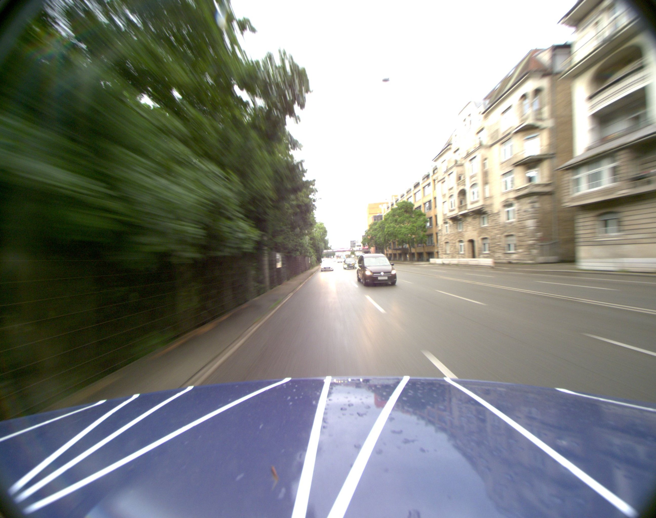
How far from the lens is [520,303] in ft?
24.2

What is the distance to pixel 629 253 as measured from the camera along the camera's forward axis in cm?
1497

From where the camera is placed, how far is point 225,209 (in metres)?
4.31

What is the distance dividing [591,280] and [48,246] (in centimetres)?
1862

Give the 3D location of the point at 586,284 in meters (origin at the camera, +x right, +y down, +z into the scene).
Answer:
(11.70, 1.04, 10.50)

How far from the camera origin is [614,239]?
15.7 metres

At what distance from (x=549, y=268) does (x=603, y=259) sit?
451 centimetres

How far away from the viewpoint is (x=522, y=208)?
75.4 ft

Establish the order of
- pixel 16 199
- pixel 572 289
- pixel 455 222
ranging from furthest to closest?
pixel 455 222 → pixel 572 289 → pixel 16 199

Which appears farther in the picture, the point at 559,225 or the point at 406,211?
the point at 406,211

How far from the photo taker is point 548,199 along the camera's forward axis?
71.4ft

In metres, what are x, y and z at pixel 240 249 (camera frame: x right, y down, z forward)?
(-1.93, -0.26, 5.00)

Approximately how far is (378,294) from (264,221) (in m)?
5.95

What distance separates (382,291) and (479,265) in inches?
813

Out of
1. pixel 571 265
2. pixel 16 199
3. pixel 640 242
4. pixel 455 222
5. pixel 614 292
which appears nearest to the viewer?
pixel 16 199

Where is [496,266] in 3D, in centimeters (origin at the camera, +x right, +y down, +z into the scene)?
(1715, 51, 2368)

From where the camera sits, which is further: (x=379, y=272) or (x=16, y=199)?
(x=379, y=272)

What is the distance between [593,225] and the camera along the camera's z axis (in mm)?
16943

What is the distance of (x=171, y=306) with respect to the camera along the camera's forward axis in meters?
5.34

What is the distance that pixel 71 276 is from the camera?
2622 mm

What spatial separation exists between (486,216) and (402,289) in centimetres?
2453

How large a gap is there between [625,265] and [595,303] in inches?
434

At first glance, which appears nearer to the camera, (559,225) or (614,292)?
(614,292)
